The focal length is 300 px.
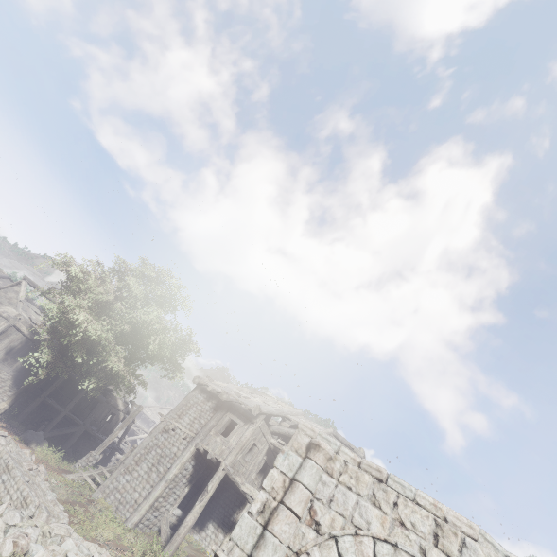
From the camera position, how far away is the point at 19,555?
24.6 ft

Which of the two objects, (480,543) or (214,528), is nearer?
(480,543)

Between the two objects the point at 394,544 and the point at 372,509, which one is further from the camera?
the point at 372,509

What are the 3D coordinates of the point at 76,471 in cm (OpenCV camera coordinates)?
(-1203, 1156, 1779)

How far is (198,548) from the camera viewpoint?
1619 centimetres

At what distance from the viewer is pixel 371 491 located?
782cm

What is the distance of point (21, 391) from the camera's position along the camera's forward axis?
1848 centimetres

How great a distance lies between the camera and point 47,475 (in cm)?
1423

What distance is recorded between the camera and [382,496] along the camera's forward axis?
772 centimetres

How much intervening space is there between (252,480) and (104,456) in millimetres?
32125

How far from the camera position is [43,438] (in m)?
18.9

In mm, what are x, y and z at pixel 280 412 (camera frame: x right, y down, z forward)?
(104, 8335, 18392)

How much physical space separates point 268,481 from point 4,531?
714 cm

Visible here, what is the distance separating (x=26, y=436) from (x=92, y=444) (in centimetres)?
1222

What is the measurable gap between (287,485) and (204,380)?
40.5ft

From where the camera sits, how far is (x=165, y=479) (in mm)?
14998

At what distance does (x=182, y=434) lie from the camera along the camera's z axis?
55.7ft

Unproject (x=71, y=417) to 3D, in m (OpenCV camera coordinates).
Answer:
(-16.70, 11.34, 24.20)

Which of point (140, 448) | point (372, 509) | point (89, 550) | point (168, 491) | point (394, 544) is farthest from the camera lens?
point (140, 448)

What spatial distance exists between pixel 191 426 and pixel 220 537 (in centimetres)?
630

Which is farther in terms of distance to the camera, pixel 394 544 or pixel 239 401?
pixel 239 401

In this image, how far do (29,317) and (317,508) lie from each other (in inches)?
1007

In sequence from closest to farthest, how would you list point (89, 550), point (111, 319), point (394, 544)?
point (394, 544), point (89, 550), point (111, 319)
